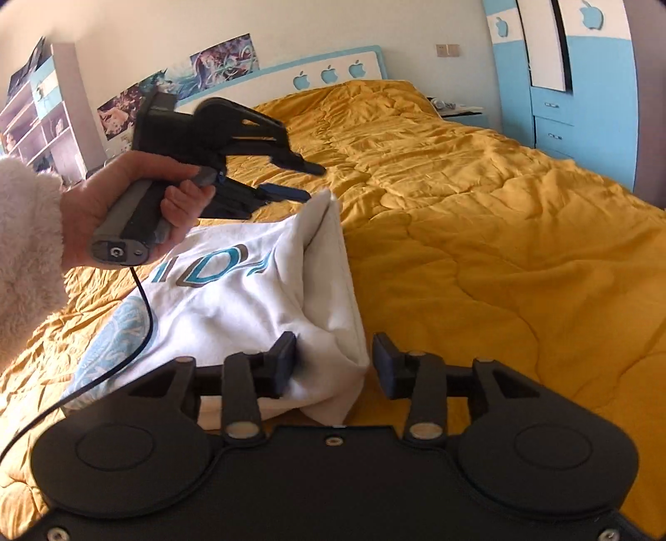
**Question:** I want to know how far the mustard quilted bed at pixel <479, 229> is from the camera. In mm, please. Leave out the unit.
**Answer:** 314

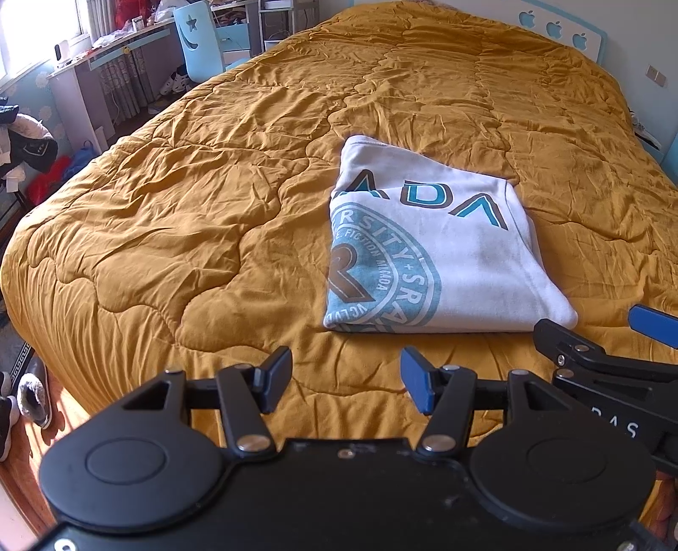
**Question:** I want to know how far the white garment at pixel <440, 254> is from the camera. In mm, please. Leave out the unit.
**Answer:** 319

